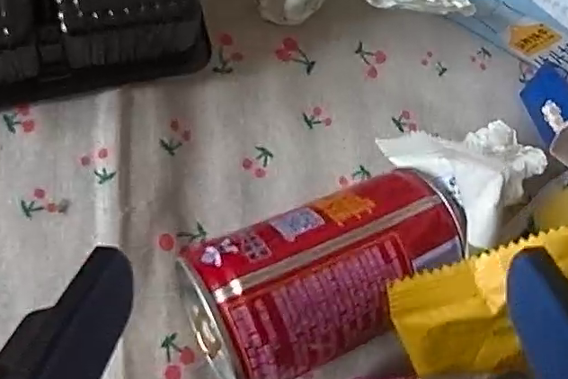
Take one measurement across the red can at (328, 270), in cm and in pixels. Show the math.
Physical size ≈ 4.7 cm
Edges: (304, 204), (356, 348)
Apparent size = √((356 - 304)² + (348 - 204)²) = 153 px
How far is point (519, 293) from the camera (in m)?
0.102
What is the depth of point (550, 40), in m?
0.250
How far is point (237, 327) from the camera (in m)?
0.139
